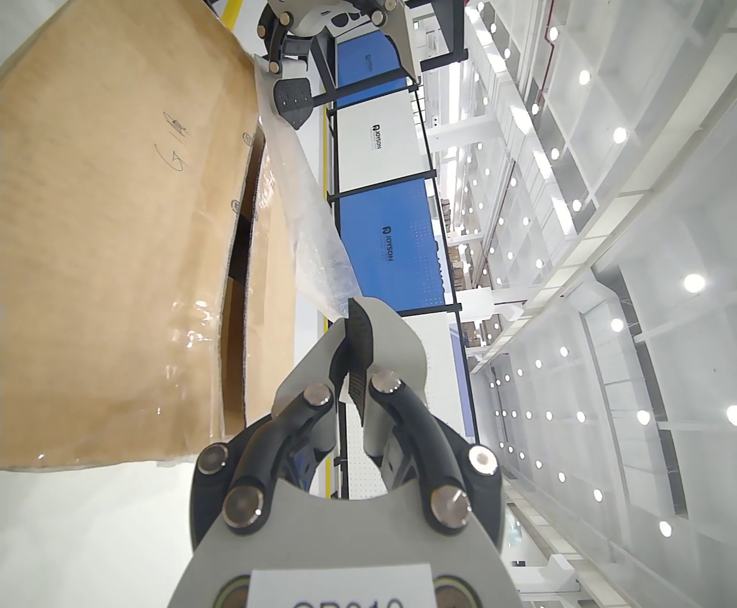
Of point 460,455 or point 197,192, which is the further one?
point 197,192

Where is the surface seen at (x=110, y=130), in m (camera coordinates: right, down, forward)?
(-0.120, -0.090, 0.130)

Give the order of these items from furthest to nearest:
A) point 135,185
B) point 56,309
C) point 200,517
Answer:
1. point 135,185
2. point 56,309
3. point 200,517

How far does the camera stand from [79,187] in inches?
4.57

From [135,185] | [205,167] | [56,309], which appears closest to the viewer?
[56,309]

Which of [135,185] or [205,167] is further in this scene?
[205,167]

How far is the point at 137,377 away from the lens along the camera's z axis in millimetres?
129

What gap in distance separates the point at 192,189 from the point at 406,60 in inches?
6.86

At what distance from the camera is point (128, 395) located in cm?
12.5

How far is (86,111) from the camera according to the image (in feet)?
0.395

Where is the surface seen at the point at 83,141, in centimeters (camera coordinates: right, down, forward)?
(-12.3, -7.8, 11.9)

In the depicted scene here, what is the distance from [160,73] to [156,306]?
14.6cm

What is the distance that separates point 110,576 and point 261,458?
32.6cm

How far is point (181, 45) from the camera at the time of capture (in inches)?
6.78

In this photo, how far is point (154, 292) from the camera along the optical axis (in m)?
0.140

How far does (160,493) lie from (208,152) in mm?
339

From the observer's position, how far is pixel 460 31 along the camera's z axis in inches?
22.41

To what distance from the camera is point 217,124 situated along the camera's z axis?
19.1 centimetres

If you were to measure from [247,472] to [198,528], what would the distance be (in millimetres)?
16

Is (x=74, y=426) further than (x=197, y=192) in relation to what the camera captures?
No

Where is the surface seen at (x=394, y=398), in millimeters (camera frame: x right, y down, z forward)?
(12, 26, 79)

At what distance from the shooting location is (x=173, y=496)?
307 mm

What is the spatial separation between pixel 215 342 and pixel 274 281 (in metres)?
0.095
